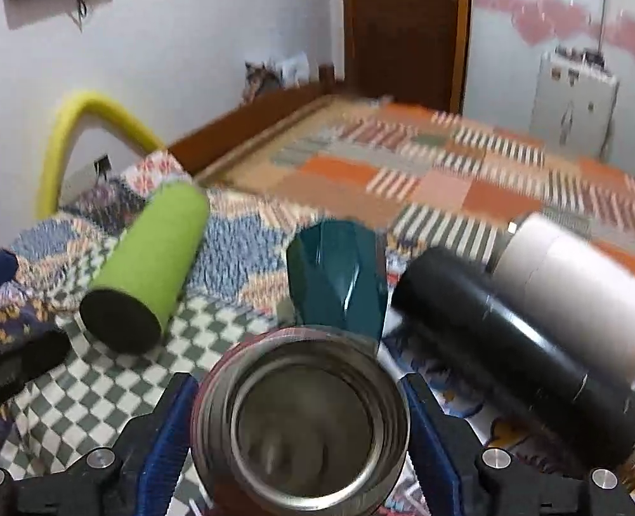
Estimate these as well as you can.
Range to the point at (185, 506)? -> Roughly 174mm from the viewpoint.
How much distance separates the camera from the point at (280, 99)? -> Approximately 1133mm.
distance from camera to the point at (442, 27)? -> Maybe 2190mm.
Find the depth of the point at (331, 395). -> Roughly 96mm from the viewpoint.
